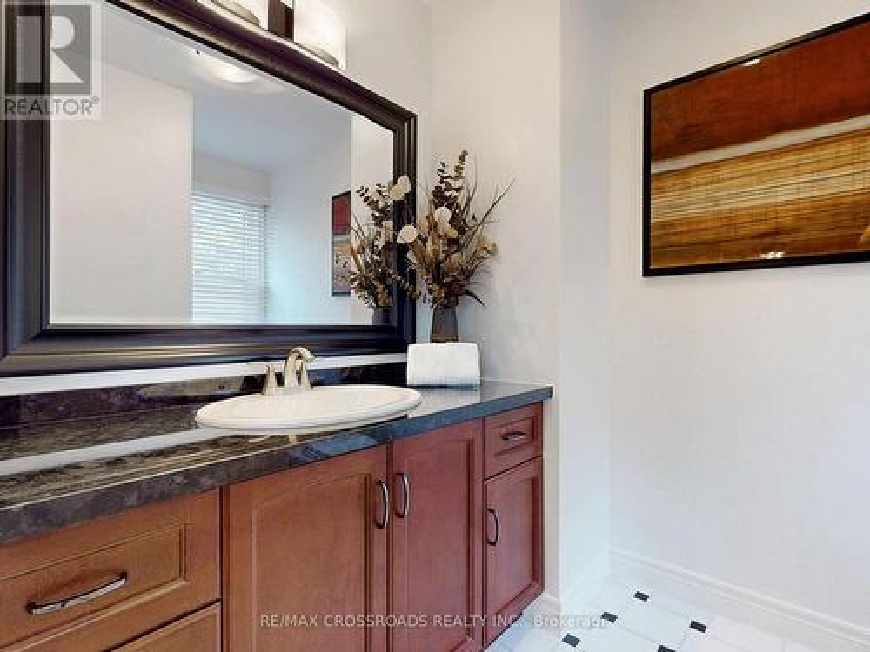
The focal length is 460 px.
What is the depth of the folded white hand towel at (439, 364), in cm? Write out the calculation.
Edges: (406, 364), (480, 364)
Real span ≈ 25.8 cm
Span in pixels = 480 - 406 = 74 px
Distance = focal length · real span / span in pixels = 460 · 25.8 / 74 = 160.4 cm
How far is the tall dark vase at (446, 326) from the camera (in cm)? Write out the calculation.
Edges: (444, 306), (444, 342)
Real span ≈ 13.5 cm
Span in pixels = 342 - 306 = 36 px
Distance = focal length · real span / span in pixels = 460 · 13.5 / 36 = 172.5 cm
